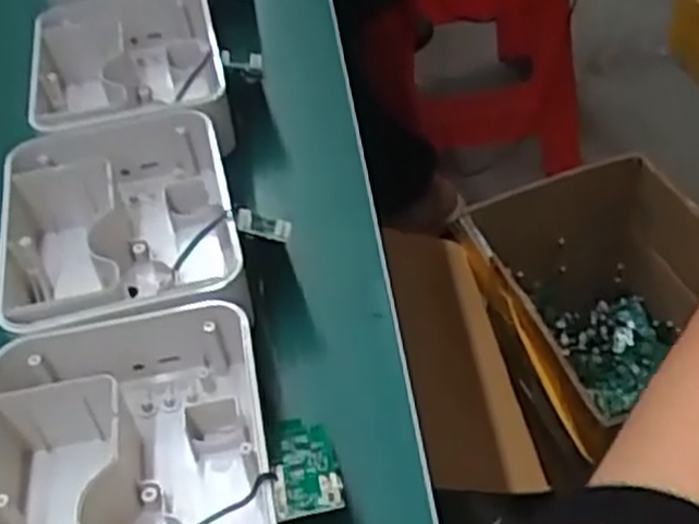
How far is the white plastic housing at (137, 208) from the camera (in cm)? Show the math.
Edge pixels: (0, 254), (243, 254)
True span ≈ 11.4 cm
Apparent span = 243 - 0 = 243 px
Focal length ≈ 860 px
Distance = focal length · true span / apparent span = 860 · 11.4 / 243 = 40.3 cm
